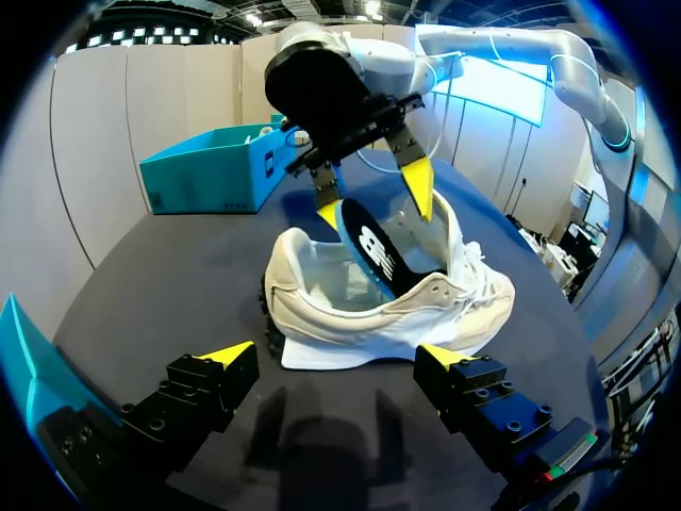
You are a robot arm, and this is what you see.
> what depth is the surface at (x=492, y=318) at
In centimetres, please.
18.8
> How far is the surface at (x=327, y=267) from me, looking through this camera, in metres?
0.209
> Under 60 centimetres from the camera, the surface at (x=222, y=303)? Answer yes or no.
Yes.
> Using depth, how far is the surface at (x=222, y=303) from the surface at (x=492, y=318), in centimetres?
30.6
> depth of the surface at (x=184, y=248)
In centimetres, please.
32.2
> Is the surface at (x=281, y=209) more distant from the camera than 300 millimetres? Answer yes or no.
Yes.
